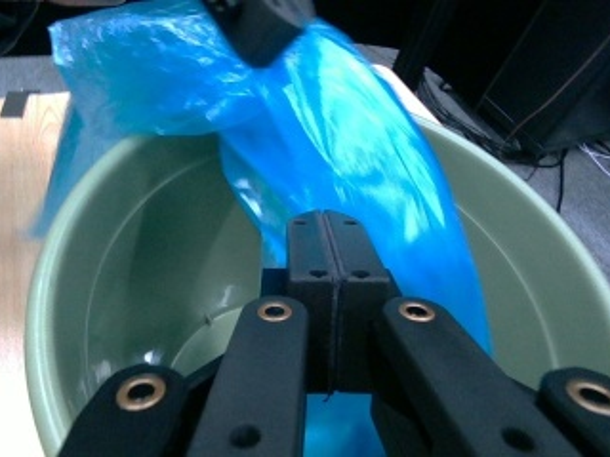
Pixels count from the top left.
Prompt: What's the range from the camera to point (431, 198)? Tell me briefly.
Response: Looks like 0.139 meters.

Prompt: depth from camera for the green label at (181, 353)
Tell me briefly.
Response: I can't see the green label here.

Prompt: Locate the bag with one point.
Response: (334, 122)

